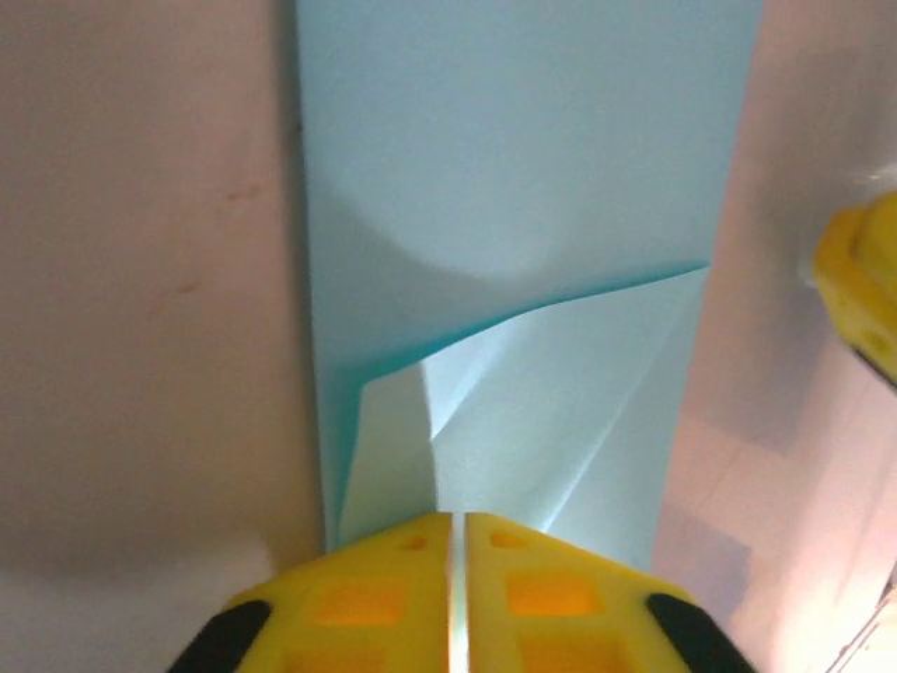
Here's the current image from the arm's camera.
In the pointing direction, the distance still to close between the jaws and the light-blue paper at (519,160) is 16 millimeters.
For the TCP to aim directly at the light-blue paper, the required in-plane correction is 9 millimeters right and 60 millimeters up.
